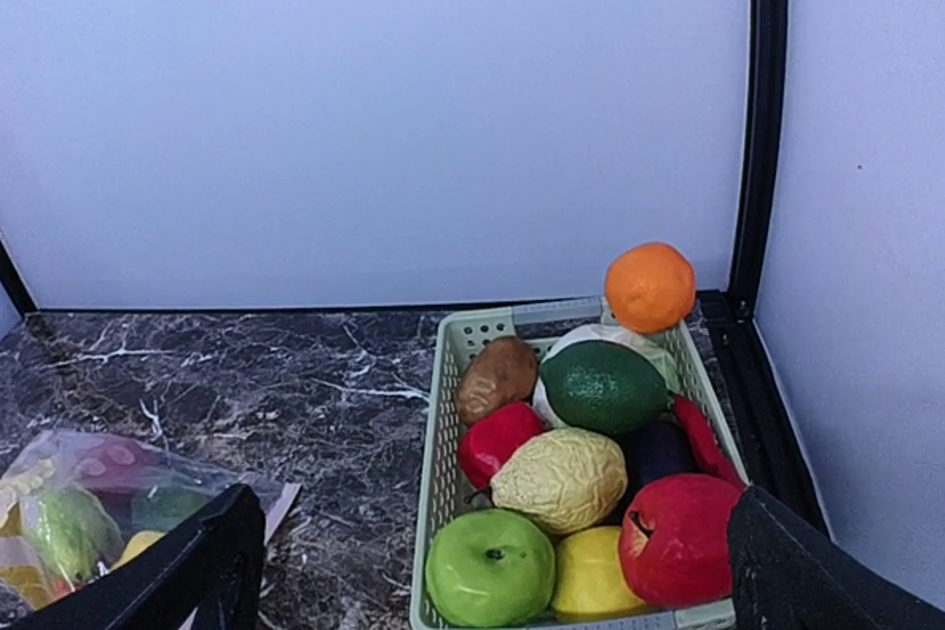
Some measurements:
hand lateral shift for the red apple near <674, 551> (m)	right: 0.09
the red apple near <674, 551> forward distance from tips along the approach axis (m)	0.08
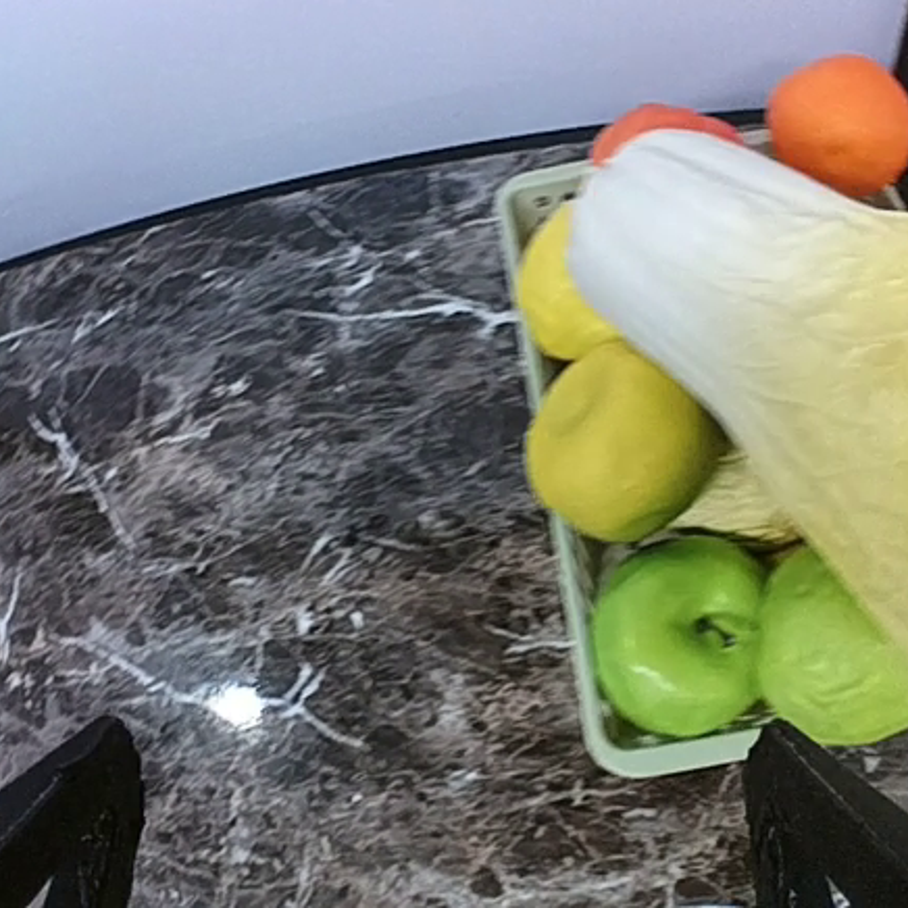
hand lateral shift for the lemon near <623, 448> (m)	right: 0.06
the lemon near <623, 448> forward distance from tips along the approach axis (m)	0.14
